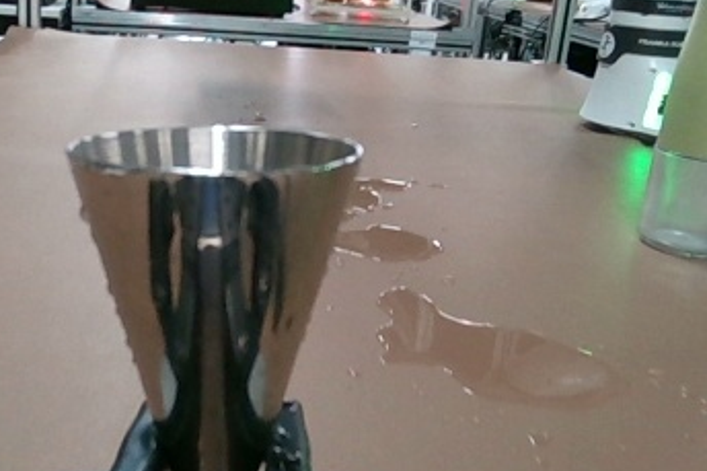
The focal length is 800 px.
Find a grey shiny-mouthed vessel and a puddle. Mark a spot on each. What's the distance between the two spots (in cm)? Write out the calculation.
Grey shiny-mouthed vessel: at (214, 221), depth ≈ 10.3 cm
Puddle: at (502, 365), depth ≈ 46.9 cm
Offset across the image ≈ 18.0 cm
Depth offset = 46.9 - 10.3 = 36.6 cm
Distance = √(offset across the image² + depth offset²) = √(18.0² + 36.6²) = 40.8 cm
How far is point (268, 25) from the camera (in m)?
2.272
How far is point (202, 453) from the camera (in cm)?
12.2
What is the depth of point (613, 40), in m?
1.120
